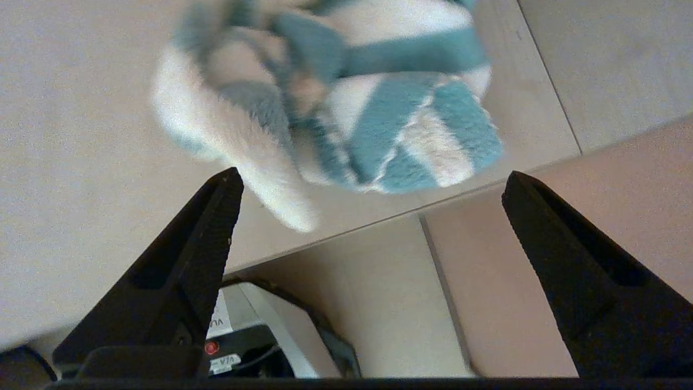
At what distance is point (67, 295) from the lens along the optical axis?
27.7 centimetres

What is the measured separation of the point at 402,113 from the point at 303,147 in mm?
79

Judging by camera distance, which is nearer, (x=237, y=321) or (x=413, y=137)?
(x=413, y=137)

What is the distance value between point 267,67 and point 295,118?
0.124ft

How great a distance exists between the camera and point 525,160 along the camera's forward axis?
0.273 metres

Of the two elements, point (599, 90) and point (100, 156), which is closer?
point (599, 90)

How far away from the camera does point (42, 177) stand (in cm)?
29.0

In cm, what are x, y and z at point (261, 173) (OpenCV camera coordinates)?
(-4.4, -1.3, 18.0)

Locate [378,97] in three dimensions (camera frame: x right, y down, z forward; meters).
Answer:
(0.018, -0.059, 0.206)

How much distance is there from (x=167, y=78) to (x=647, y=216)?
33.9 cm

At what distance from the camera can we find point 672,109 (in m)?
0.192

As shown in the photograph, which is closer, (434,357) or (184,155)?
(184,155)

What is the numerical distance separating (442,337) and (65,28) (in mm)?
970

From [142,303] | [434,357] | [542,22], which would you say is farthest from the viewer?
[434,357]

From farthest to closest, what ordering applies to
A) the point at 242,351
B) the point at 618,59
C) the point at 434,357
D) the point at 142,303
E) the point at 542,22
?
the point at 434,357
the point at 242,351
the point at 542,22
the point at 618,59
the point at 142,303

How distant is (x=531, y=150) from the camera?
0.274 metres

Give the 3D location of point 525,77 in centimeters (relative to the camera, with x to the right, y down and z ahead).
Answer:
(14.5, -9.8, 28.0)

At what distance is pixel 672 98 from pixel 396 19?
16.0 cm

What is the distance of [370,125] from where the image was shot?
21.2 cm

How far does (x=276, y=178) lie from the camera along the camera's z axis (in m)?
0.189

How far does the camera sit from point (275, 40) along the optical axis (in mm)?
217

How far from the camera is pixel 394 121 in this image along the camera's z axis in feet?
0.673

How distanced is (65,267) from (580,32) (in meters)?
0.425
